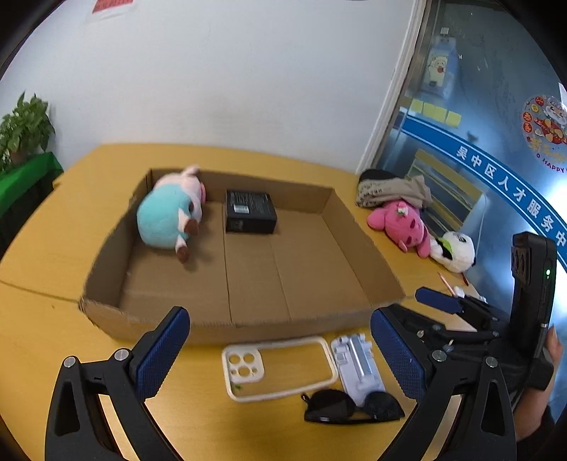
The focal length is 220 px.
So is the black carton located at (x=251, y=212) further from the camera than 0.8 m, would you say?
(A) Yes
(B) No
(B) No

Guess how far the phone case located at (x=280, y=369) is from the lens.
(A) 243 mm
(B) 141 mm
(A) 243 mm

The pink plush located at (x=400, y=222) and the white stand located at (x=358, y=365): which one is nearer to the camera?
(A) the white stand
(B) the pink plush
(A) the white stand

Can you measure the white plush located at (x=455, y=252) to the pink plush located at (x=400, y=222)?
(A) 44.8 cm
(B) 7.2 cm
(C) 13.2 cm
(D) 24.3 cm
(D) 24.3 cm

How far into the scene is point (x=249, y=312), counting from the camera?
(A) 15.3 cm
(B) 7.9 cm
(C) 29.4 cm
(C) 29.4 cm

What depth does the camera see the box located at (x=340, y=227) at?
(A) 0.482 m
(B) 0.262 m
(A) 0.482 m

